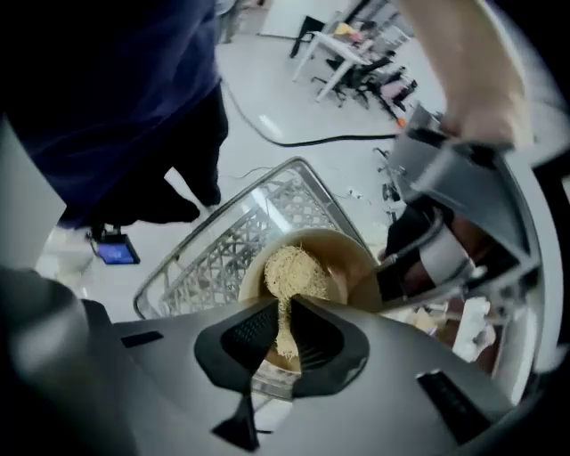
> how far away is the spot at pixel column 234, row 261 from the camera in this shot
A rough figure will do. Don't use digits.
three hundred thirty-six millimetres
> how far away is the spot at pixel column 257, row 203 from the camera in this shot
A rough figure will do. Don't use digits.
three hundred sixty millimetres
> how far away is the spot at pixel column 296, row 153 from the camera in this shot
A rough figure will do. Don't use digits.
one thousand one hundred seventy-five millimetres
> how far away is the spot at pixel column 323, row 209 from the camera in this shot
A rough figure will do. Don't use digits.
four hundred twenty millimetres
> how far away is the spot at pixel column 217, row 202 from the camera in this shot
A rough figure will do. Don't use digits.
eight hundred sixty-one millimetres
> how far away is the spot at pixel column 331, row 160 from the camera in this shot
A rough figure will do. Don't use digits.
one thousand two hundred eighty-six millimetres
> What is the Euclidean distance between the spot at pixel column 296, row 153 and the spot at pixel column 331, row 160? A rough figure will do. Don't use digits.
three hundred ninety-nine millimetres
